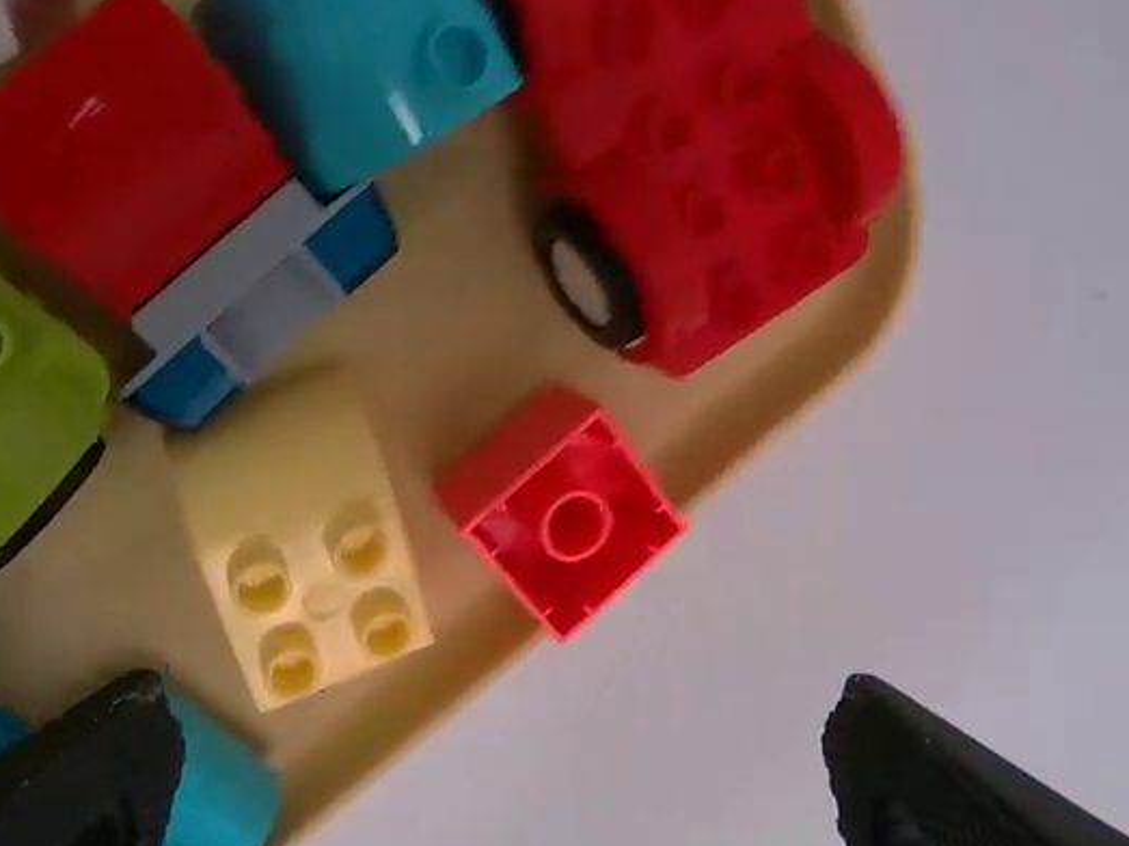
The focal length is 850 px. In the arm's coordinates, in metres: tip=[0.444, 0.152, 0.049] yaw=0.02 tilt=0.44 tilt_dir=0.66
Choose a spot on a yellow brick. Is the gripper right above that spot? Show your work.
Yellow brick: pixel (305, 536)
Where the gripper would land: (395, 569)
Offset right in the image ≈ -0.015 m
Offset up in the image ≈ 0.007 m
Image right, in the arm's axes = (cos(yaw), sin(yaw)) = (cos(0.02), sin(0.02)) = (1.000, 0.020)
Image up, in the arm's axes = (-sin(yaw), cos(yaw)) = (-0.020, 1.000)
Move = offset right × image right + offset up × image up = -0.015 × (1.000, 0.020) + 0.007 × (-0.020, 1.000) = (-0.015, 0.007) m
New position = tip + move = (0.444, 0.152) + (-0.015, 0.007) = (0.429, 0.159) m
Length of the move = √((-0.015)² + 0.007²) = 0.017 m
Lined up (within 0.02 m)? 0.017 < 0.02, so yes
